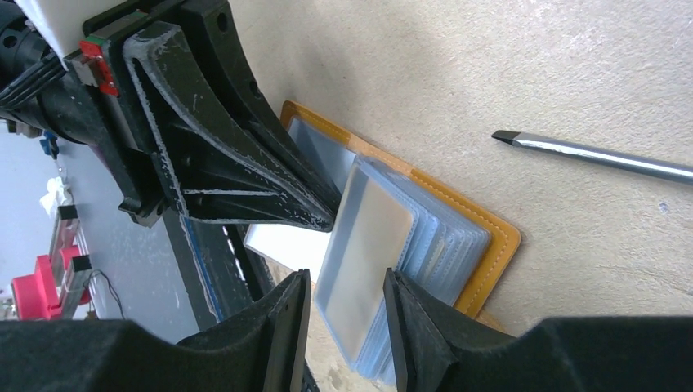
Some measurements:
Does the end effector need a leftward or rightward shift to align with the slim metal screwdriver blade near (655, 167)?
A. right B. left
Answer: A
